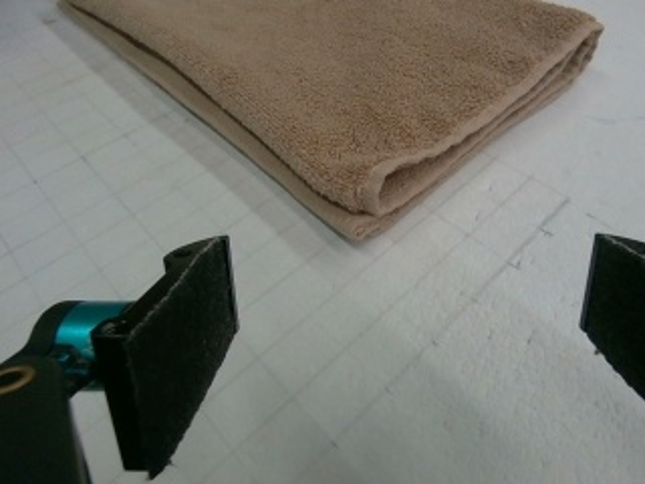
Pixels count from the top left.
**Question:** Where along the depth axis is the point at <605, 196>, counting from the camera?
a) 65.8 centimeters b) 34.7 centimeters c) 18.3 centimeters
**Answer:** c)

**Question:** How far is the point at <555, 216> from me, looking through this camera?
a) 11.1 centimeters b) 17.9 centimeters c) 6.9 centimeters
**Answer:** b)

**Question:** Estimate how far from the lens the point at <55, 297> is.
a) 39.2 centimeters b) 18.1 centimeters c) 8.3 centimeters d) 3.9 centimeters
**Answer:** b)

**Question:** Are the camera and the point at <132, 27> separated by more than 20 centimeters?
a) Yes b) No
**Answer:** a)

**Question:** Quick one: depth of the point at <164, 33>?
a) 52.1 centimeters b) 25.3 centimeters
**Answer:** b)

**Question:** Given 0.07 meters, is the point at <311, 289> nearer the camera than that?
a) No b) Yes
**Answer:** a)

